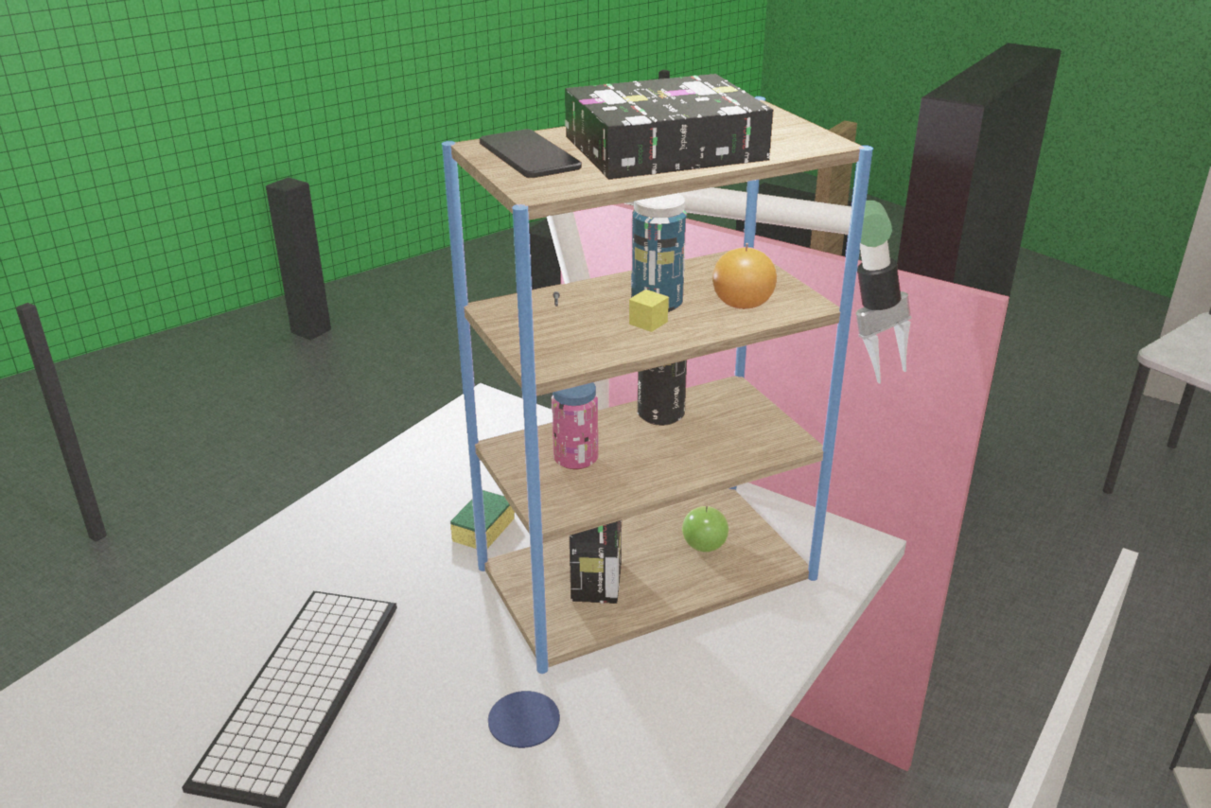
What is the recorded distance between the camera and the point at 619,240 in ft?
7.00

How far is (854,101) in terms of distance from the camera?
5166 mm

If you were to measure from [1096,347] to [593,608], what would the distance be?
9.974 feet

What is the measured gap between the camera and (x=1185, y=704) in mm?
2469

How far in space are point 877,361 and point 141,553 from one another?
213.5 centimetres

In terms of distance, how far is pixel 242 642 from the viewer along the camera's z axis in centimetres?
150.5

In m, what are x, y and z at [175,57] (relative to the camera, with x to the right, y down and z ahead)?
(-1.481, -1.194, 3.711)

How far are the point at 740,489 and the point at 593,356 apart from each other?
2.001 ft

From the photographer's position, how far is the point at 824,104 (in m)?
5.32

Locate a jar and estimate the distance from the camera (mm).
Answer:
(575,426), 1417 mm

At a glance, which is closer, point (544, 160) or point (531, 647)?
point (544, 160)

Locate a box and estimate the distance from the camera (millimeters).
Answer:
(667, 125), 1174 millimeters

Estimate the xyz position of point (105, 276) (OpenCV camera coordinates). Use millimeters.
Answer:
(-1792, -456, 3862)

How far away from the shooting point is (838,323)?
1391mm

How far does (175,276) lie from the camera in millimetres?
4026

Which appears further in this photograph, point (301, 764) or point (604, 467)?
point (604, 467)

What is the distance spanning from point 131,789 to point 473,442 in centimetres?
60.1

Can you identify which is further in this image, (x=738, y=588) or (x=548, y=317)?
(x=738, y=588)

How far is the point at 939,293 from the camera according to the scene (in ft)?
5.87
